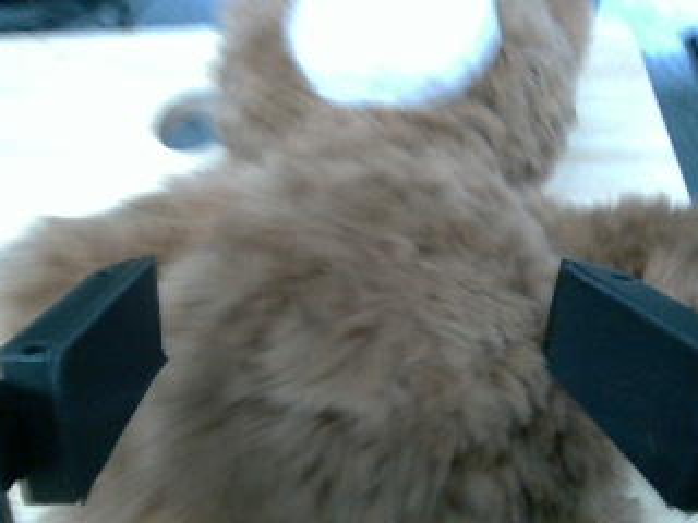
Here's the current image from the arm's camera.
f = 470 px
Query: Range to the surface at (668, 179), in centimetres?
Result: The camera is 23.9 centimetres from the surface at (668, 179).
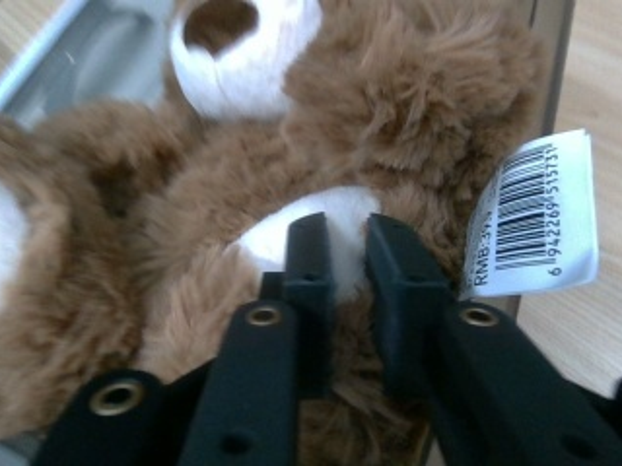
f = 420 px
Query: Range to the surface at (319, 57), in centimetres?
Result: The camera is 11.7 centimetres from the surface at (319, 57).
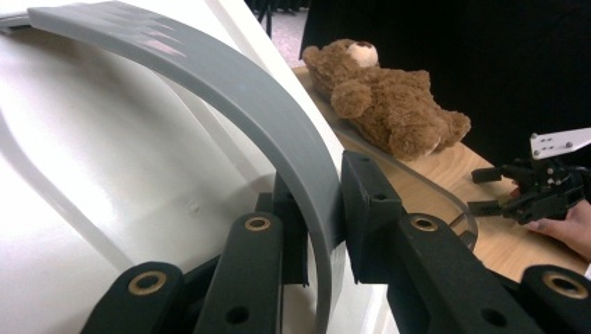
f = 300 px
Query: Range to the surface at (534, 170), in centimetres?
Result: The camera is 41.5 centimetres from the surface at (534, 170).
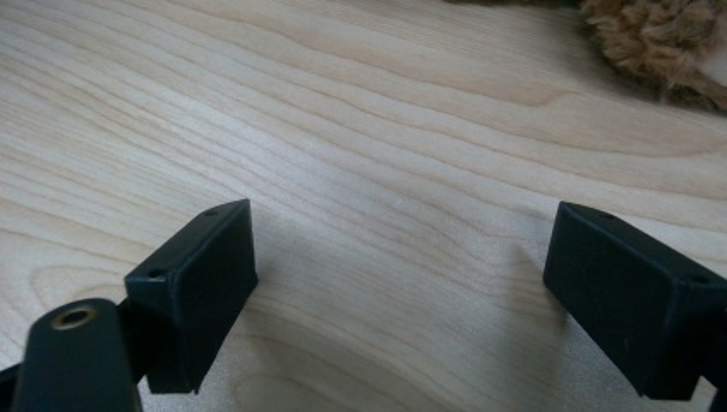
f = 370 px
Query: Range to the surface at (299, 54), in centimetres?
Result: The camera is 14.4 centimetres from the surface at (299, 54).
